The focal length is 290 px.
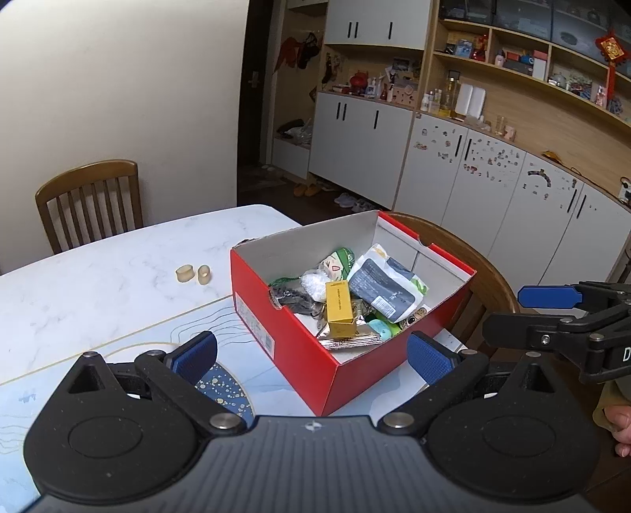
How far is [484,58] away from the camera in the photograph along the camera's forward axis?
1339 millimetres

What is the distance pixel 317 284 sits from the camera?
1.382 feet

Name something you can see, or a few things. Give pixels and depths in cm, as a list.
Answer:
- red cardboard box (300,355): 28.6 cm
- yellow carton (340,311): 35.6 cm
- marble table (99,284): 41.9 cm
- patterned mat (225,382): 32.2 cm
- grey-and-white pouch (385,282): 40.9 cm

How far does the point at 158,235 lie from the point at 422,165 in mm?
1824

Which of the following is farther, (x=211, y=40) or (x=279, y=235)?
(x=211, y=40)

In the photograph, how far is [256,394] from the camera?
0.32 metres

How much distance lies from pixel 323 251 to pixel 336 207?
7.211ft

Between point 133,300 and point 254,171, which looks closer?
point 133,300

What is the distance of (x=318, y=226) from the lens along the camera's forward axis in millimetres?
445

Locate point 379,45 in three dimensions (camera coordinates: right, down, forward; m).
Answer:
(0.503, -1.643, 1.747)

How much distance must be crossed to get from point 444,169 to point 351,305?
1743 mm

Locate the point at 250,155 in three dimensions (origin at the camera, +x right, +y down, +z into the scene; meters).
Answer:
(-0.702, -1.209, 3.110)

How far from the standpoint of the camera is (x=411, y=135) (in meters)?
1.87

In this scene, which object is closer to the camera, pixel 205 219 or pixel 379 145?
pixel 205 219

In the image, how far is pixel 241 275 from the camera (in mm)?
353

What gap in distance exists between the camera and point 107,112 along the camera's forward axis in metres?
0.84

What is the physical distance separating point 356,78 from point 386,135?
31.70 inches

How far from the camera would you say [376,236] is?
53.4cm
